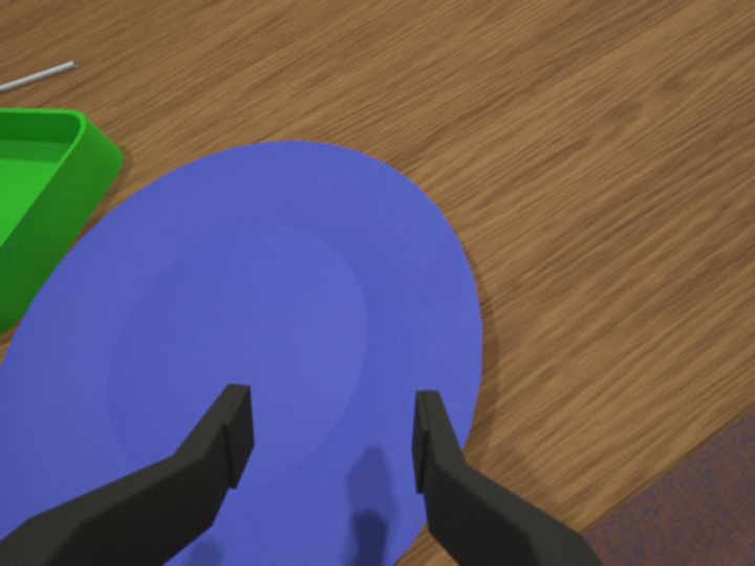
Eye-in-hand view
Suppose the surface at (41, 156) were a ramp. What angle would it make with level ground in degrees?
~0°
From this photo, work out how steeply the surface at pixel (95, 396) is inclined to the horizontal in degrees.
~18°
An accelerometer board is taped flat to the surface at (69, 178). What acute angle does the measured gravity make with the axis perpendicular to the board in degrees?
~90°
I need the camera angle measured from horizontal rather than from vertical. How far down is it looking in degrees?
~61°
